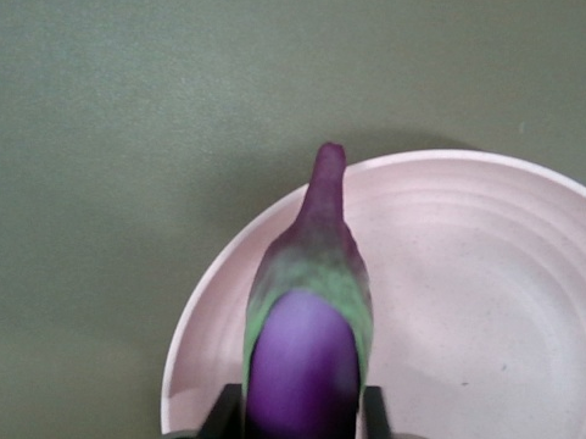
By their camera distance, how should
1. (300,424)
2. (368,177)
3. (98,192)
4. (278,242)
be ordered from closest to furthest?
1. (300,424)
2. (278,242)
3. (368,177)
4. (98,192)

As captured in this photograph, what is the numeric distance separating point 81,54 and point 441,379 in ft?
0.622

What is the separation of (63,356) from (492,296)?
17.9cm

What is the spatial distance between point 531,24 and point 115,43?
6.14 inches

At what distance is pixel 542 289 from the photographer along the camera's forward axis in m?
0.179

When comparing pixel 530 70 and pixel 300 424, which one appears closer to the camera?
pixel 300 424

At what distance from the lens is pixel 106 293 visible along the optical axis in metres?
0.197

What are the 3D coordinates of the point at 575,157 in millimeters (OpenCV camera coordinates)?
(112, -24, 179)

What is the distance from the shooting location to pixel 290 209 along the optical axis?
0.559 ft

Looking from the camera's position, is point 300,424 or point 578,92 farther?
point 578,92

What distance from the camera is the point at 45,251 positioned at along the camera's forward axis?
0.196 m

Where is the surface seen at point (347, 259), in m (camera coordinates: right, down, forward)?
(0.016, 0.012, 0.136)

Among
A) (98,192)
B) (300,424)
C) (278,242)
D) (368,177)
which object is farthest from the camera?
(98,192)

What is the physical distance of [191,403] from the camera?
0.180 metres

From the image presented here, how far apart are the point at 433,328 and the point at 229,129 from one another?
11.3cm

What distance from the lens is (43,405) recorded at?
204mm

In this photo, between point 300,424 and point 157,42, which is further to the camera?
point 157,42

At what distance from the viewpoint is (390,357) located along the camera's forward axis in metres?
0.188

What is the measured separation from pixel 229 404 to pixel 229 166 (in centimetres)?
8.9

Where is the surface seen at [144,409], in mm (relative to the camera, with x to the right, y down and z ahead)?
(-63, 81, 202)

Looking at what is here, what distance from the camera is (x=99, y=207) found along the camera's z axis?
0.193m

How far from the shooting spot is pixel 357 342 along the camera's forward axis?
0.428 feet

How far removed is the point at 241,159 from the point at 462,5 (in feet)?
0.330
